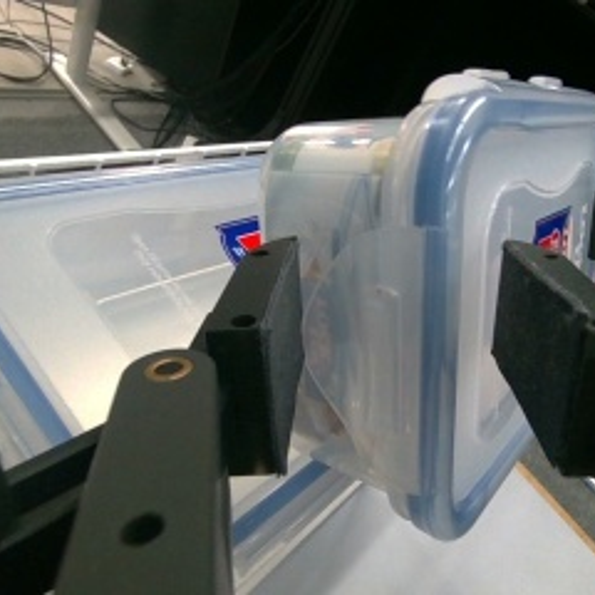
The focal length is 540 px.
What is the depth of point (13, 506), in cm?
6.4
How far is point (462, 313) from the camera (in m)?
0.11
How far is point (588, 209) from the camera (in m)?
0.18
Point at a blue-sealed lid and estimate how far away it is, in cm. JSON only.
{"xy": [402, 197], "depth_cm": 10.3}
